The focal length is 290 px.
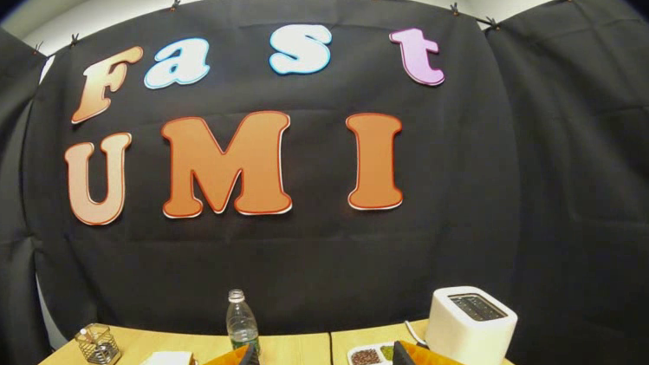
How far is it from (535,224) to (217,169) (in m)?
1.008

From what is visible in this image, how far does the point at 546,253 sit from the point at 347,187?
0.708 metres

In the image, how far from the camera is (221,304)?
0.678m

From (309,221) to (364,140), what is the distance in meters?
0.290

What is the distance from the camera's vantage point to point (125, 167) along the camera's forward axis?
667 millimetres

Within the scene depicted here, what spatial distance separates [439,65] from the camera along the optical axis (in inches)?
31.83

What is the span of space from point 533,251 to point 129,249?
130.6cm

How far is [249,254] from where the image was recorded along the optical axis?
69.9cm

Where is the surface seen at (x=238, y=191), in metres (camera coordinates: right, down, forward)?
(-0.225, 0.021, 0.706)

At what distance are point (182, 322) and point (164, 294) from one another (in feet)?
0.375

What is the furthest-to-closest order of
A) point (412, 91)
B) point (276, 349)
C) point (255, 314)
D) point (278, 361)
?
point (412, 91)
point (255, 314)
point (276, 349)
point (278, 361)

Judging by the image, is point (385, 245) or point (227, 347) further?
point (385, 245)

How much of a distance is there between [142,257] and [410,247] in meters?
0.797

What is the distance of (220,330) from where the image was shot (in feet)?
2.194

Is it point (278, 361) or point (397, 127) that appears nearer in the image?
point (278, 361)

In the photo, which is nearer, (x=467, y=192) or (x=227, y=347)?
(x=227, y=347)

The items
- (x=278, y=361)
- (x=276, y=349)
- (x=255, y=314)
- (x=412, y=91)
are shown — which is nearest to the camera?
(x=278, y=361)

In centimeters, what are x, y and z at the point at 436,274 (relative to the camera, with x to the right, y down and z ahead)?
(34.6, 30.6, 75.2)

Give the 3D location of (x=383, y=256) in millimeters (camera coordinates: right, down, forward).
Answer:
(167, 231, 740)

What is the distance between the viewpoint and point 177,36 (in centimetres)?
71.1

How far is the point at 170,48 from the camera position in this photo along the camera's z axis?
0.706 meters

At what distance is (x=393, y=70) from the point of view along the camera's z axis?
2.540 ft

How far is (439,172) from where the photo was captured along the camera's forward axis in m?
0.773
